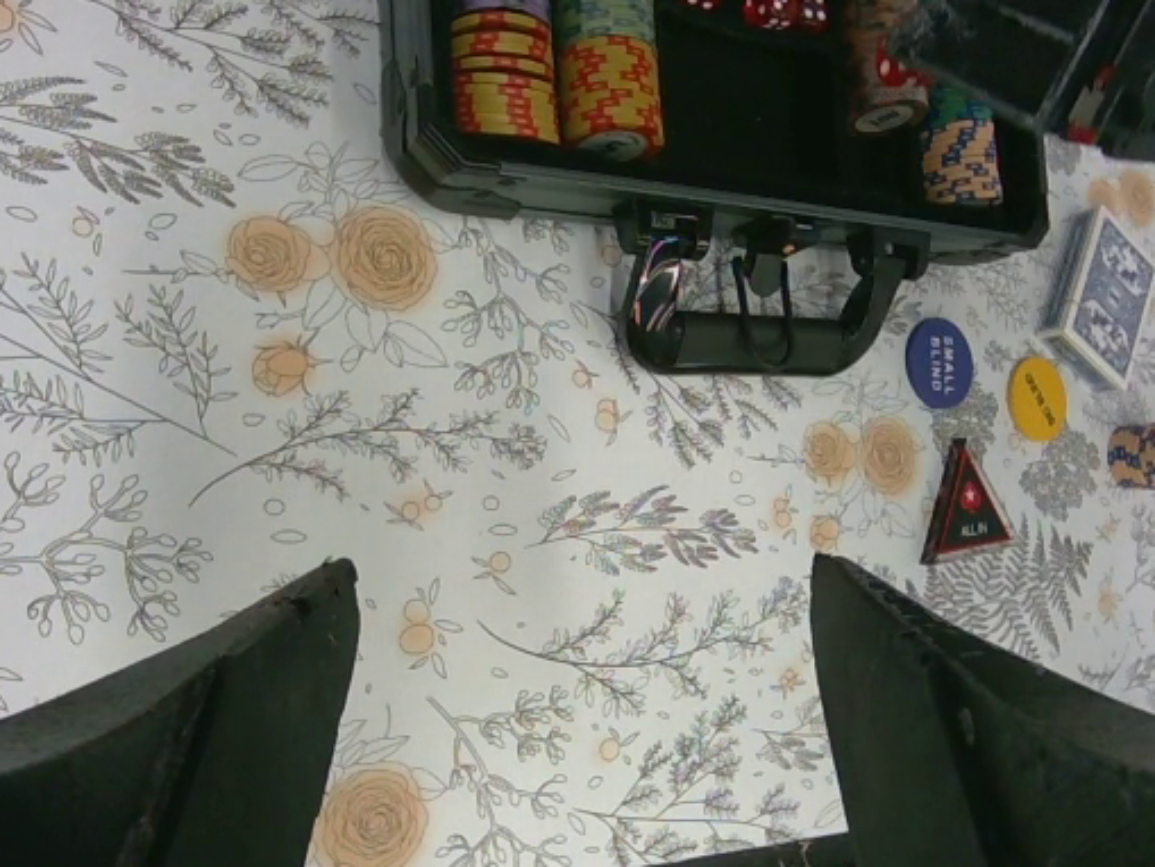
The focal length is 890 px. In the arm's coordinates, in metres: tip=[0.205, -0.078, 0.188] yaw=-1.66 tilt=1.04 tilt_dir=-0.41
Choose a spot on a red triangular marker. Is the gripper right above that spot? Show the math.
Red triangular marker: at (970, 520)
Spot straight below the gripper: (335, 563)
Gap right in the image ≈ 0.322 m
Gap up in the image ≈ 0.019 m
Image right, in the arm's axes = (cos(yaw), sin(yaw)) = (cos(-1.66), sin(-1.66)) = (-0.089, -0.996)
Image up, in the arm's axes = (-sin(yaw), cos(yaw)) = (0.996, -0.089)
Move = gap right × image right + gap up × image up = 0.322 × (-0.089, -0.996) + 0.019 × (0.996, -0.089) = (-0.010, -0.322) m
Goal = tip + move = (0.205, -0.078) + (-0.010, -0.322) = (0.195, -0.400) m
Length of the move = √((-0.010)² + (-0.322)²) = 0.322 m
Lined up (within 0.02 m)? 0.322 ≥ 0.02, so no
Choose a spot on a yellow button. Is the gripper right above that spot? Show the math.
Yellow button: at (1035, 396)
Spot straight below the gripper: (335, 563)
Gap right in the image ≈ 0.385 m
Gap up in the image ≈ 0.091 m
Image right, in the arm's axes = (cos(yaw), sin(yaw)) = (cos(-1.66), sin(-1.66)) = (-0.089, -0.996)
Image up, in the arm's axes = (-sin(yaw), cos(yaw)) = (0.996, -0.089)
Move = gap right × image right + gap up × image up = 0.385 × (-0.089, -0.996) + 0.091 × (0.996, -0.089) = (0.056, -0.392) m
Goal = tip + move = (0.205, -0.078) + (0.056, -0.392) = (0.261, -0.470) m
Length of the move = √(0.056² + (-0.392)²) = 0.396 m
Lined up (within 0.02 m)? 0.396 ≥ 0.02, so no
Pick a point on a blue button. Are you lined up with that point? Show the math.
Blue button: at (938, 355)
Spot straight below the gripper: (335, 563)
Gap right in the image ≈ 0.304 m
Gap up in the image ≈ 0.104 m
Image right, in the arm's axes = (cos(yaw), sin(yaw)) = (cos(-1.66), sin(-1.66)) = (-0.089, -0.996)
Image up, in the arm's axes = (-sin(yaw), cos(yaw)) = (0.996, -0.089)
Move = gap right × image right + gap up × image up = 0.304 × (-0.089, -0.996) + 0.104 × (0.996, -0.089) = (0.077, -0.312) m
Goal = tip + move = (0.205, -0.078) + (0.077, -0.312) = (0.282, -0.390) m
Length of the move = √(0.077² + (-0.312)²) = 0.321 m
Lined up (within 0.02 m)? 0.321 ≥ 0.02, so no
